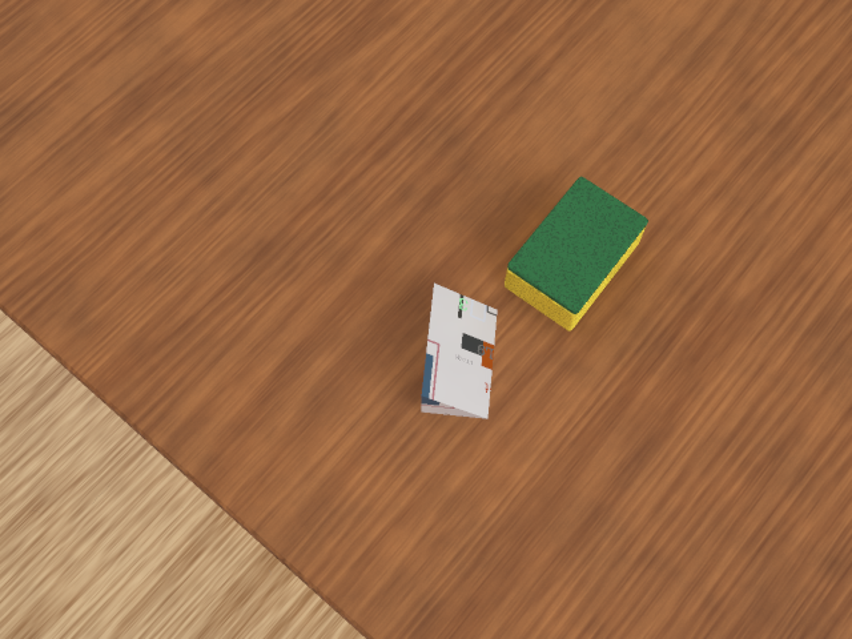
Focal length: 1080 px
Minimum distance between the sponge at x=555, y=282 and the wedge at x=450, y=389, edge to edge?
1.8 cm
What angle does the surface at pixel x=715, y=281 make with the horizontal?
0 deg
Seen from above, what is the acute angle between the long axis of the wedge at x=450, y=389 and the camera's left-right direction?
84 deg
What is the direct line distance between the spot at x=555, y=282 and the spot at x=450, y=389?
10.6 cm
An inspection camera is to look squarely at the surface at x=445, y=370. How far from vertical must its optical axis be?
37 deg
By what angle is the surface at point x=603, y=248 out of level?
0 deg
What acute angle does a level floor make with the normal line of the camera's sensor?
67 deg
